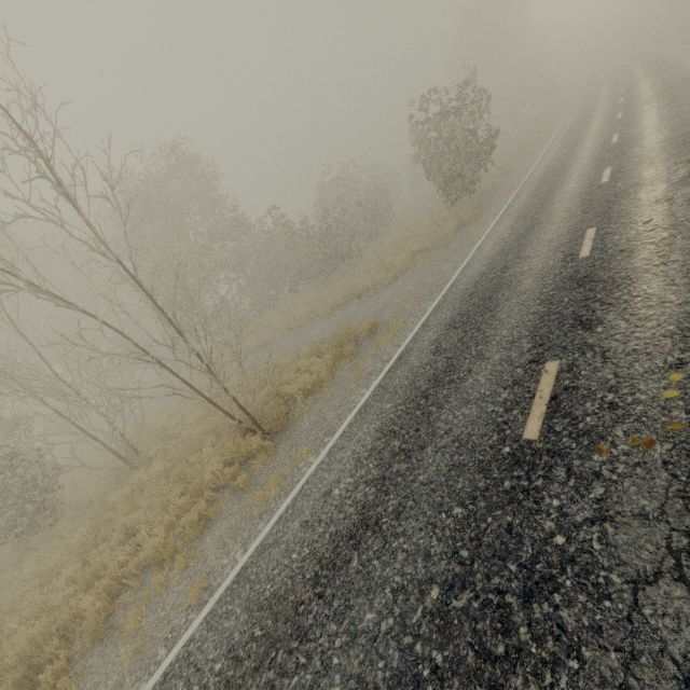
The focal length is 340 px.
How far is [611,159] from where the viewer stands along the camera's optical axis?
38.0 ft

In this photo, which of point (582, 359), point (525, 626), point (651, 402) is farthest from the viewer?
point (582, 359)

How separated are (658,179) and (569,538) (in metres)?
9.55

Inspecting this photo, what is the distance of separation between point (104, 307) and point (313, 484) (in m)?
29.3

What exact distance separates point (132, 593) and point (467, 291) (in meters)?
9.70

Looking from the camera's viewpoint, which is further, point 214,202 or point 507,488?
point 214,202

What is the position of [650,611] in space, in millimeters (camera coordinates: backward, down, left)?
(-2447, 1893, -2168)

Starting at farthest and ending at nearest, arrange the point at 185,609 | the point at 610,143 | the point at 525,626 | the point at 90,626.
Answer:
1. the point at 610,143
2. the point at 90,626
3. the point at 185,609
4. the point at 525,626

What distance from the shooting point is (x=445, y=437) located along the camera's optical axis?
4.98 meters

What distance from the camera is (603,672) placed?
7.64 ft

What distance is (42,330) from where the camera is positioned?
2538 cm

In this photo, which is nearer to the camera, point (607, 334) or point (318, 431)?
point (607, 334)

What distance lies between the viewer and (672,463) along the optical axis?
315cm

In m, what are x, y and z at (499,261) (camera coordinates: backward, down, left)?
(-9.55, -2.31, -4.28)

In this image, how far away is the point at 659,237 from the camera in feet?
20.5

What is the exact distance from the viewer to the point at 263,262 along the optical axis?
2583 cm

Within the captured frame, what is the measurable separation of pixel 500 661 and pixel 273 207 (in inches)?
954

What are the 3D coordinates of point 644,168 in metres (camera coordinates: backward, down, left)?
(-9.37, -4.79, -8.12)

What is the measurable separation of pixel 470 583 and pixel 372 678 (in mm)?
1173

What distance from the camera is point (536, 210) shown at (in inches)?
452

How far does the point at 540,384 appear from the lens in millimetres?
4812
